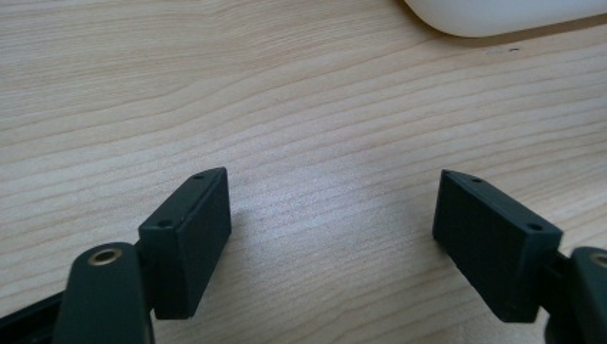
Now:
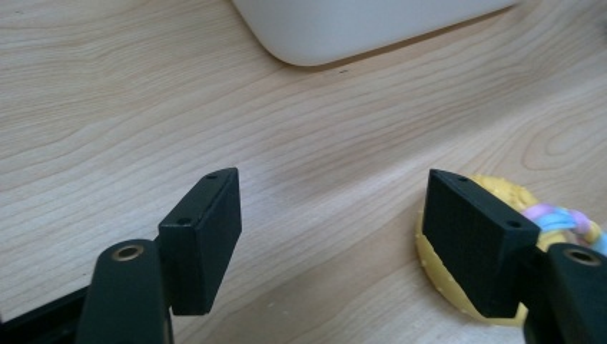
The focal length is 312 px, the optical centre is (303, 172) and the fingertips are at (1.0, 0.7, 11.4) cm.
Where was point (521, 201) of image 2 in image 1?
out of view
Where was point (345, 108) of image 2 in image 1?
[520, 94]
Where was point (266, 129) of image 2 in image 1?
[412, 110]
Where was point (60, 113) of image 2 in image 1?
[171, 66]
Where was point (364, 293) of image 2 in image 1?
out of view
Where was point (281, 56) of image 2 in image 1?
[433, 23]
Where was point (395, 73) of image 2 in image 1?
[592, 57]
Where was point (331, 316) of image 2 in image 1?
out of view
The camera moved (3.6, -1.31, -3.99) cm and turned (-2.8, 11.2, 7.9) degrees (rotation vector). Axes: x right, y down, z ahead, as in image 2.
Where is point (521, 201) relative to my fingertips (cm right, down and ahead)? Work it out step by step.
Match in image 1: out of view, so can't triangulate
Depth: about 14.8 cm
Right of the camera: about 10.5 cm
Down from the camera: about 1.4 cm
Offset = (right, down, depth) - fingertips = (10.5, 1.4, 14.8) - (1.0, 0.7, 11.4) = (9.5, 0.7, 3.4) cm
Between the fingers? no
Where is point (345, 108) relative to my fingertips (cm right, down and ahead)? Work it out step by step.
Match in image 1: (520, 94)
Lens distortion: small
Without the rotation = (520, 94) rotated by (2.8, -11.2, -7.9) degrees = (430, 64)
Shift in x = 430 - 345 = 85 px
Pixels from centre = 430 - 303 = 127 px
Depth = (focal length * move right - pixels from centre * move ahead) / shift = (312 * 3.6 - 127 * (-3.99)) / 85 = (1123.2 - (-506.73)) / 85 = 1629.93 / 85 = 19.2 cm
Right of the camera = (x - centre x) * depth / focal length = (345 - 303) * 19.2 / 312 = 2.6 cm
Down from the camera = (y - centre y) * depth / focal length = (108 - 172) * 19.2 / 312 = -3.9 cm
Offset = (right, down, depth) - fingertips = (2.6, -3.9, 19.2) - (1.0, 0.7, 11.4) = (1.6, -4.6, 7.8) cm
Between the fingers? no
